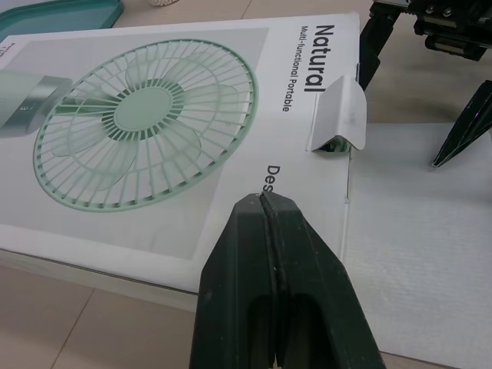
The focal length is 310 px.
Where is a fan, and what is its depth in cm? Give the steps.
Pixel: (159, 115)
Opposite edges: (39, 181), (251, 70)
Span in the image = √((251 − 39)² + (181 − 70)²) = 239 px
Real span ≈ 11.1 cm
Depth = focal length × real span ÷ span in the image = 310 × 11.1 ÷ 239 = 14.4 cm
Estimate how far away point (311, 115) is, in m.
0.13
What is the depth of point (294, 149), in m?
0.12
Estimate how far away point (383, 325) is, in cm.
15.0
